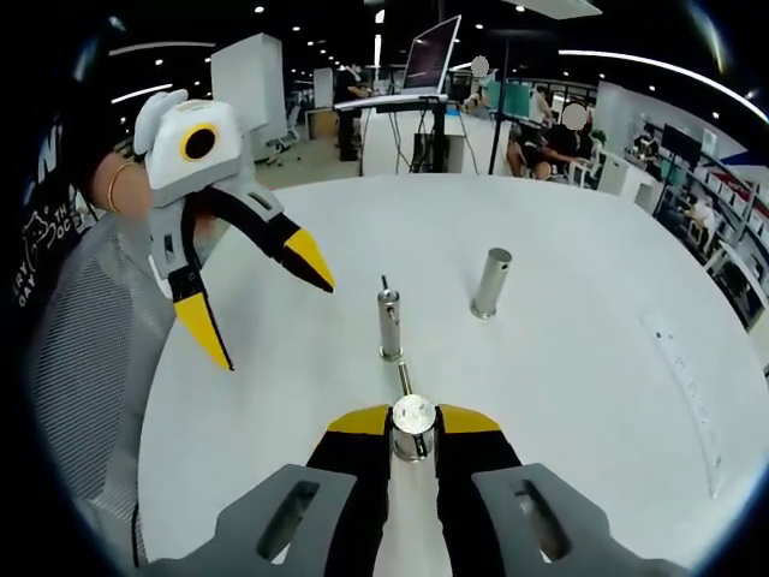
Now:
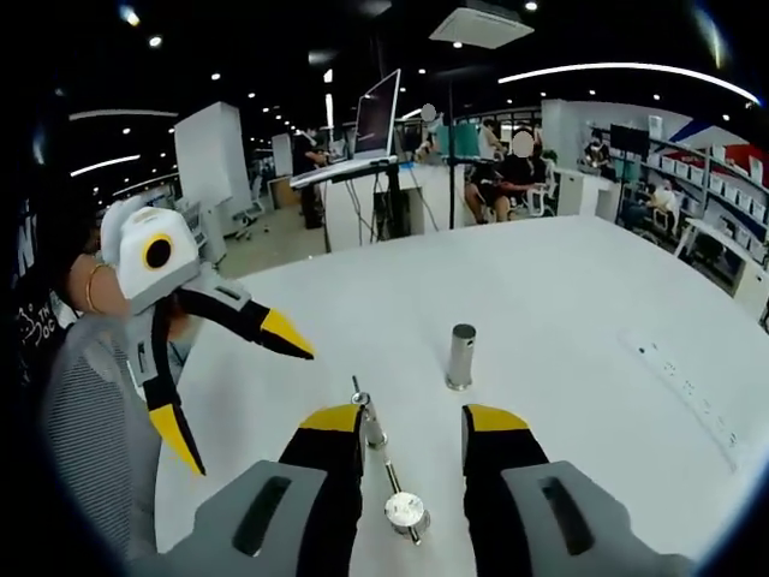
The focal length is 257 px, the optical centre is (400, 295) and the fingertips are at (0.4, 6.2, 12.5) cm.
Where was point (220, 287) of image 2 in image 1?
[253, 194]
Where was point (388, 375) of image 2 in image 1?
[415, 293]
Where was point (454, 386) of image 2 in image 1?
[479, 313]
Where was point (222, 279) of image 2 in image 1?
[258, 185]
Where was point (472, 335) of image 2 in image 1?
[508, 260]
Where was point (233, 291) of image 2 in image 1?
[266, 200]
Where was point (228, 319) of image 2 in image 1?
[254, 230]
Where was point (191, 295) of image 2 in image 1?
[223, 196]
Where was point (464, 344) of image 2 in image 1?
[498, 267]
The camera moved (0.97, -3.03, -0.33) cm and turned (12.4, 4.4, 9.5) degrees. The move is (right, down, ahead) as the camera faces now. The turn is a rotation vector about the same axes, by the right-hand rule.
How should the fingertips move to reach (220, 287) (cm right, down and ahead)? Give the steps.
Match in image 1: (253, 194)
Lens distortion: too large to triangulate
Depth ≈ 17.8 cm
Right of the camera ≈ -15.2 cm
Down from the camera ≈ -0.6 cm
Offset = (right, down, depth) − fingertips = (-15.2, -0.6, 17.8) − (0.4, 6.2, 12.5) = (-15.6, -6.8, 5.3) cm
Would closing now pinch that exact spot? no
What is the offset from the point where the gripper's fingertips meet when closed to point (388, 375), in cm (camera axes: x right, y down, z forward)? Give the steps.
Match in image 1: (415, 293)
Lens distortion: too large to triangulate
Depth ≈ 25.0 cm
Right of the camera ≈ -1.2 cm
Down from the camera ≈ 8.1 cm
Offset = (right, down, depth) − fingertips = (-1.2, 8.1, 25.0) − (0.4, 6.2, 12.5) = (-1.6, 1.9, 12.5) cm
Would closing now pinch that exact spot? no
